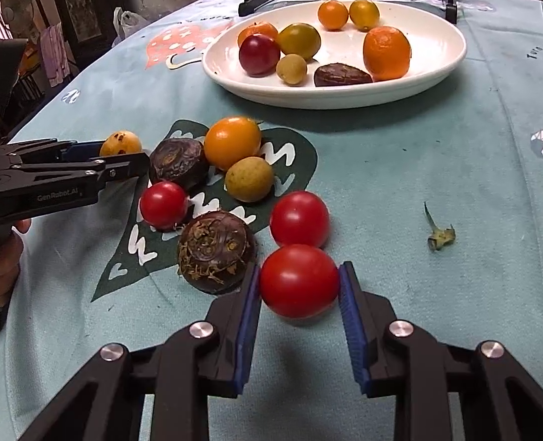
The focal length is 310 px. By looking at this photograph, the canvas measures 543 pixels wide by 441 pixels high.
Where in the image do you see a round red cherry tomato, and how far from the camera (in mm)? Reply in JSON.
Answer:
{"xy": [299, 280], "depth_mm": 108}

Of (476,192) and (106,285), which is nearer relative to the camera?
(476,192)

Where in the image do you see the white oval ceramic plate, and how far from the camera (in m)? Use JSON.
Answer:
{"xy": [431, 33], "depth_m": 0.245}

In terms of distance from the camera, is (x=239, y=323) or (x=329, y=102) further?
(x=329, y=102)

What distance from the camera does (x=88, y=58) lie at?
1421mm

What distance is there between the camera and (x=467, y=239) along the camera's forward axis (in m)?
0.130

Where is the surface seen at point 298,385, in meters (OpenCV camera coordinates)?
(0.010, 0.069, 0.115)

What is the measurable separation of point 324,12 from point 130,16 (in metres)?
1.086

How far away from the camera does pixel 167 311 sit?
0.151 meters

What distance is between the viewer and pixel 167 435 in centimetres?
4.7

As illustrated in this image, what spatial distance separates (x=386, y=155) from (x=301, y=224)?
82 millimetres

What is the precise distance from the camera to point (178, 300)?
15.3 cm

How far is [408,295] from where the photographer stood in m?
0.124

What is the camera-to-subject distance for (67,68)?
4.791 feet

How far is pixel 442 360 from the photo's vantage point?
0.062 metres

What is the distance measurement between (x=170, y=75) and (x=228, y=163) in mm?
219

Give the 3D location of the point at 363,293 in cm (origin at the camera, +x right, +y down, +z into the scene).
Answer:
(3.1, 2.5, 9.9)

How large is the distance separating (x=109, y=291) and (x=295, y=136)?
6.30 inches

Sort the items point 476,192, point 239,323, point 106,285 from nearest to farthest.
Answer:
point 239,323, point 476,192, point 106,285
